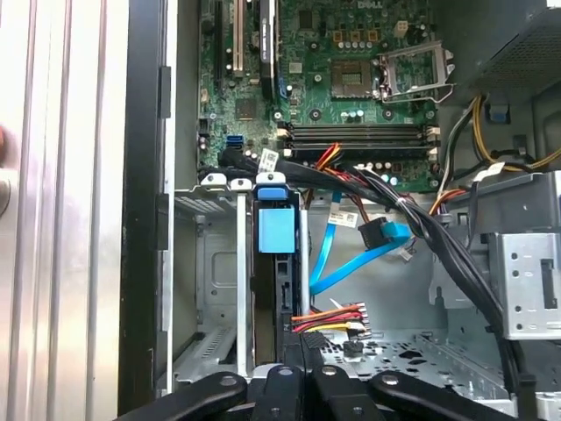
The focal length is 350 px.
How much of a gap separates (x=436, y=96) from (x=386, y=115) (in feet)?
0.166

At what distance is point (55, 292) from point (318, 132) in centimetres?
32.1

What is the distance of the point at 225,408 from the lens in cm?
10.0

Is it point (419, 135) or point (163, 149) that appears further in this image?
point (419, 135)

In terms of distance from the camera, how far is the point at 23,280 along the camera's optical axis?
36.4 centimetres

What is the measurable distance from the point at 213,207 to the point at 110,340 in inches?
7.41

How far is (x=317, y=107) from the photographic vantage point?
35.9 cm

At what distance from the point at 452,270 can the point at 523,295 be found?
0.046m

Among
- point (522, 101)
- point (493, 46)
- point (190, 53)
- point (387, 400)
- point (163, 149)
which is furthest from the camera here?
point (522, 101)

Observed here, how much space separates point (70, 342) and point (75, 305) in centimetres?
3.8

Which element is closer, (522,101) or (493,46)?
(493,46)

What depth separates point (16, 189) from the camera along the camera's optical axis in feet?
1.222

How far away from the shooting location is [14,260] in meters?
0.366

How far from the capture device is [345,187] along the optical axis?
0.286 metres

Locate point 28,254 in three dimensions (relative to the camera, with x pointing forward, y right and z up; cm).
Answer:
(36.7, -26.6, -4.3)

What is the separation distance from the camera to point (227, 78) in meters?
0.362

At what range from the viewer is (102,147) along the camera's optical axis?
0.376 meters

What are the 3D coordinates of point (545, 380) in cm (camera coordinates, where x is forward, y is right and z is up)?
(21.4, 16.6, -10.3)

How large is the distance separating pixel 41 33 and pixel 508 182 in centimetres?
48.6

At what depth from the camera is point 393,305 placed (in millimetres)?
358

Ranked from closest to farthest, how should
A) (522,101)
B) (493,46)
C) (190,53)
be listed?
1. (493,46)
2. (190,53)
3. (522,101)

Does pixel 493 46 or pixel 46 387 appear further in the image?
pixel 46 387

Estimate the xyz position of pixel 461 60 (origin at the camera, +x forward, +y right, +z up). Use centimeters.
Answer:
(32.1, 17.1, 14.4)
